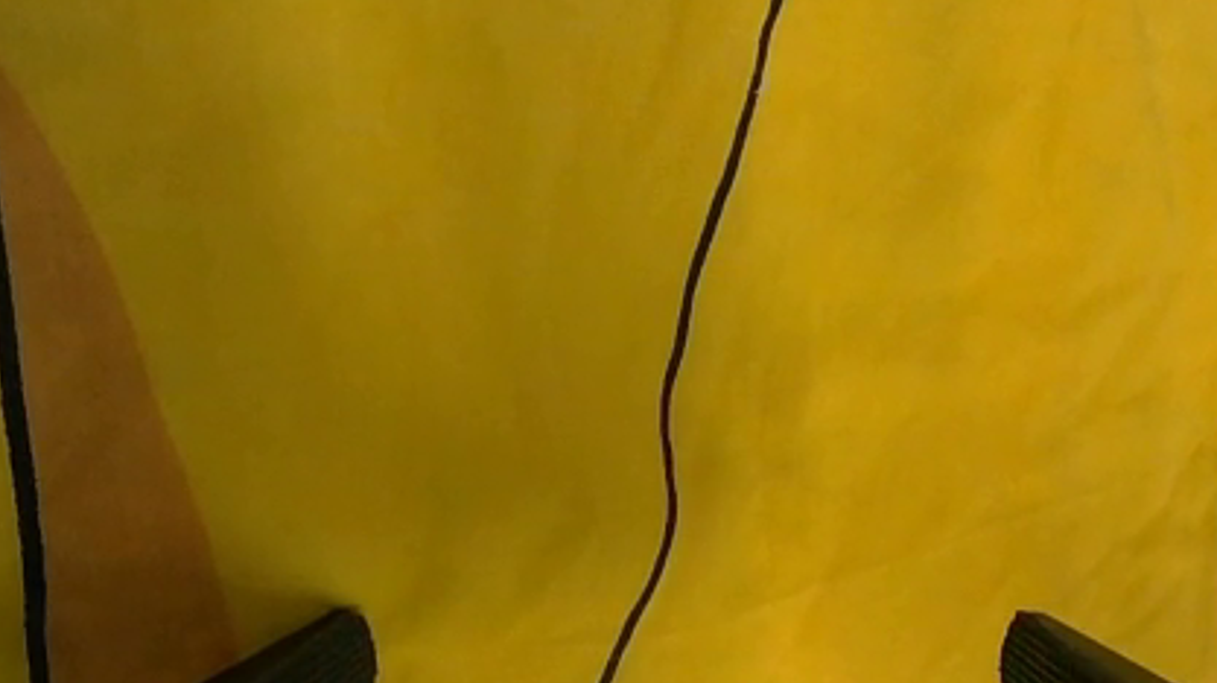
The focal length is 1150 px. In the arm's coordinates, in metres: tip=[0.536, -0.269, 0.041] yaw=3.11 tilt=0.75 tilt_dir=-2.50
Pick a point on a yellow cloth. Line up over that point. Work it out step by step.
Yellow cloth: at (1104, 42)
Going straight down, the gripper lands at: (623, 593)
Error right in the image ≈ 0.089 m
Error up in the image ≈ 0.069 m
Image right, in the arm's axes = (cos(yaw), sin(yaw)) = (cos(3.11), sin(3.11)) = (-1.000, 0.032)
Image up, in the arm's axes = (-sin(yaw), cos(yaw)) = (-0.032, -1.000)
Move = error right × image right + error up × image up = 0.089 × (-1.000, 0.032) + 0.069 × (-0.032, -1.000) = (-0.091, -0.066) m
Target = tip + move = (0.536, -0.269) + (-0.091, -0.066) = (0.445, -0.335) m
Distance to move = √((-0.091)² + (-0.066)²) = 0.112 m
Lined up before moving (within 0.02 m)? 0.112 ≥ 0.02, so no
